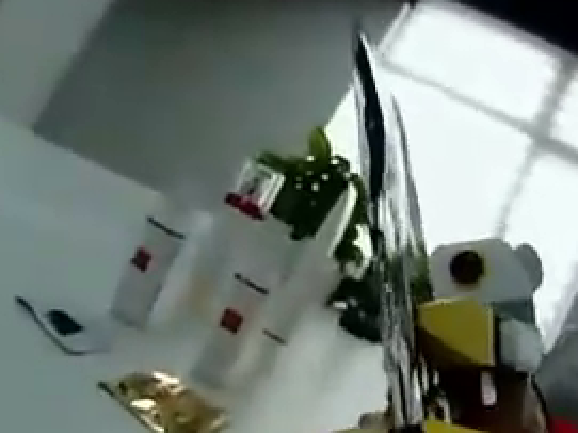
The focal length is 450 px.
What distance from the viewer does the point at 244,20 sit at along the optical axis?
2.942 metres

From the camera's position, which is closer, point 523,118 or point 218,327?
point 218,327

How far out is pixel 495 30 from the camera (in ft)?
8.037

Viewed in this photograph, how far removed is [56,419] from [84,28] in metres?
2.930

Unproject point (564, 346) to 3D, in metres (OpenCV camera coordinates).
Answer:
(1.400, 0.698, 1.969)

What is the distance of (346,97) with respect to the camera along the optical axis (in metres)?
2.615

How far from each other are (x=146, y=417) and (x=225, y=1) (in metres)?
3.288

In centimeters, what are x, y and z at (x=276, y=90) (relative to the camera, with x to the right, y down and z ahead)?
(-9.9, -77.6, 275.2)

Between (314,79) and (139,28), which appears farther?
(139,28)

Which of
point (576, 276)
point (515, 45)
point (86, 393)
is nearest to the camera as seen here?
point (86, 393)

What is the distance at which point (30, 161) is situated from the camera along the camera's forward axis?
0.707 metres

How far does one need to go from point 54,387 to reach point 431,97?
2590mm

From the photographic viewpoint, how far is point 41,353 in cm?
22.7

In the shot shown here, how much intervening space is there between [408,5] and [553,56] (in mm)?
991

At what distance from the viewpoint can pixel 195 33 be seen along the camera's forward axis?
119.61 inches

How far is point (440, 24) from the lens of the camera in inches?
100.60

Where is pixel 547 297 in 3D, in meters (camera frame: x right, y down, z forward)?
(1.356, 0.445, 2.100)

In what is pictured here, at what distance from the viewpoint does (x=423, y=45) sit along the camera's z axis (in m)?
2.556

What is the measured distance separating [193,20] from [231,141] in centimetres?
108.5

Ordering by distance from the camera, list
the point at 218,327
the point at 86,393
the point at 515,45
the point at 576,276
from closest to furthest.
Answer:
the point at 86,393, the point at 218,327, the point at 576,276, the point at 515,45

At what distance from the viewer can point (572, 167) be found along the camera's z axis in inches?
85.84

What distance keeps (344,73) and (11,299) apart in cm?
261.0

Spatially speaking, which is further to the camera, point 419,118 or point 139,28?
point 139,28
